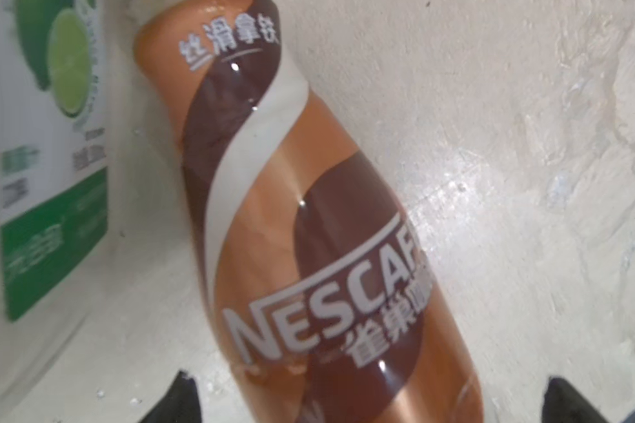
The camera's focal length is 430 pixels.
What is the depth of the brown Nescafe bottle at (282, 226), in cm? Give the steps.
Real size ≈ 4.6 cm
Endpoints: (198, 263), (384, 182)
Size in pixels = √((384 − 198)² + (263 − 182)²) = 203 px
Distance = focal length × real size ÷ size in pixels = 430 × 4.6 ÷ 203 = 9.7 cm
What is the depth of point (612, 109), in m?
0.163
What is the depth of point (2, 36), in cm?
7.7
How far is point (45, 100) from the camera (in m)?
0.092
